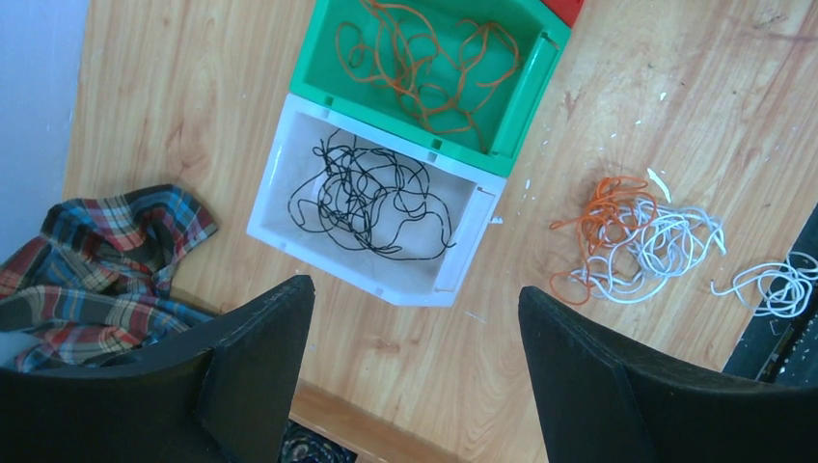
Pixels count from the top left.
**Question:** width of the white bin?
**Answer:** ~0.115 metres

**Question:** What's the camera depth reading for the white bin?
**Answer:** ~0.338 metres

**Question:** What is the longest dimension of the white bin?
**Answer:** ~0.183 metres

